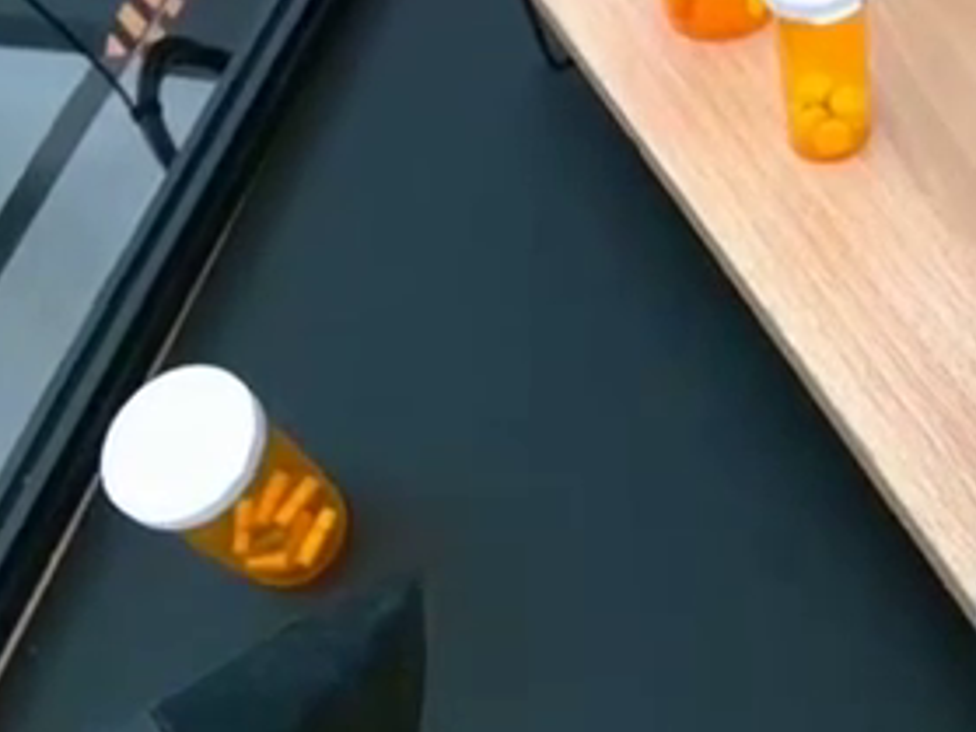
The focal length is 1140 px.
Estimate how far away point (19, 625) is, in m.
0.37
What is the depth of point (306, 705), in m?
0.08
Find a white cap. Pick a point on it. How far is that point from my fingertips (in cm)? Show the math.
Where the fingertips would meet: at (698, 642), depth ≈ 11.0 cm
White cap: at (183, 446), depth ≈ 29.9 cm
Ahead = object depth - fingertip depth = 29.9 - 11.0 = 18.9 cm
Right of the fingertips ≈ -11.8 cm
Down from the fingertips ≈ -1.8 cm
Distance = √(ahead² + right² + down²) = √(18.9² + (-11.8)² + (-1.8)²) = 22.4 cm
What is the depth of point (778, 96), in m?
0.33
